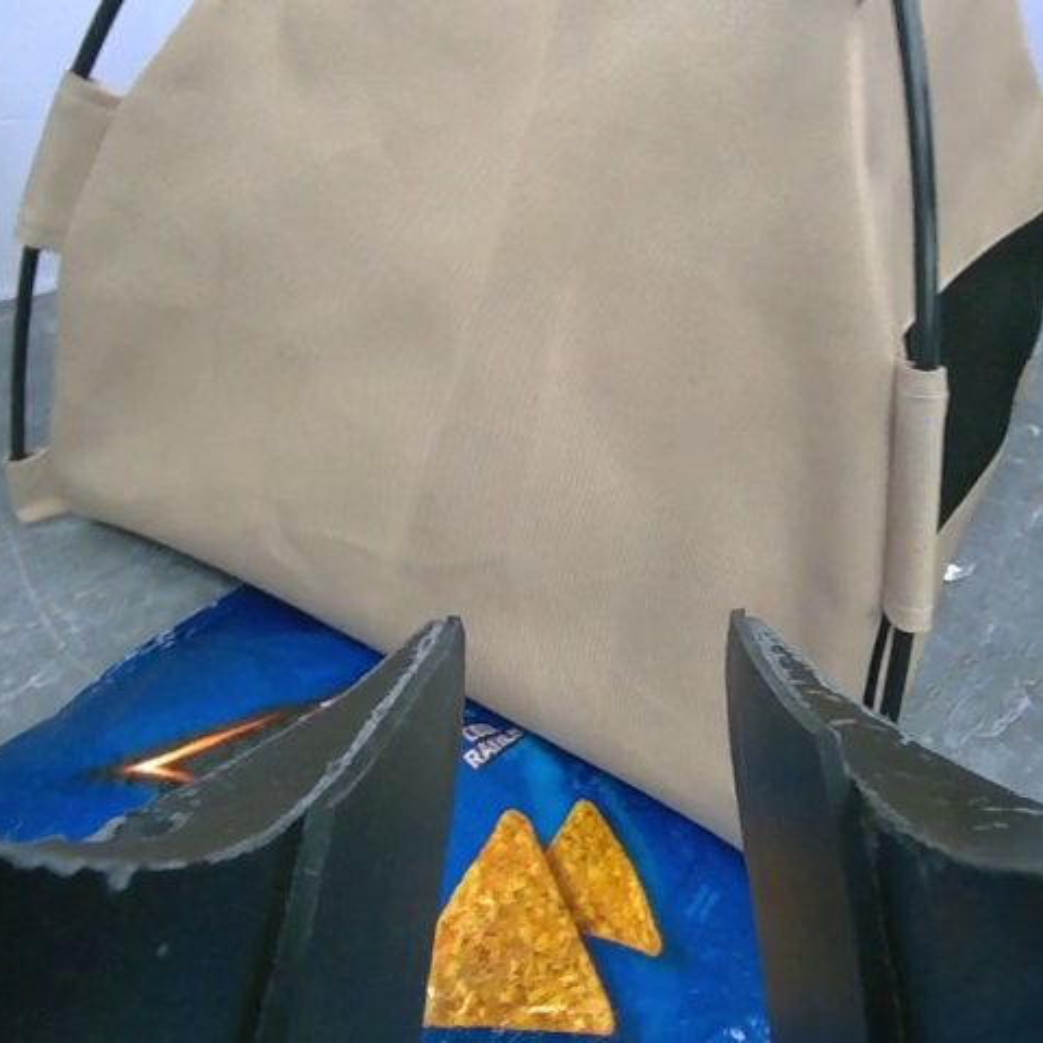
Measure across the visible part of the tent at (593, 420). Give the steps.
Actual size ≈ 44.1 cm
Endpoints: (53, 420), (1009, 420)
Size in the image = 1009 - 53 = 956 px
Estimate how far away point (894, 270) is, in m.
0.25
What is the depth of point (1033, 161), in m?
0.44
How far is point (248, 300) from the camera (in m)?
0.35
